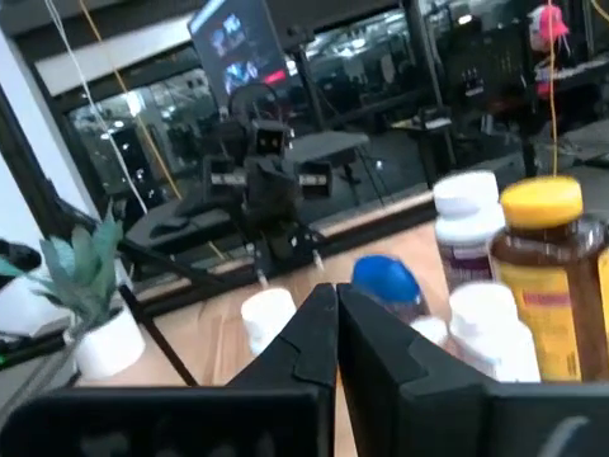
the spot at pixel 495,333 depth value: 9.7 in
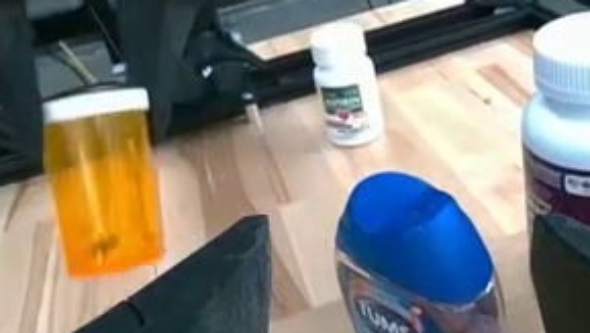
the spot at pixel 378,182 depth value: 10.1 in
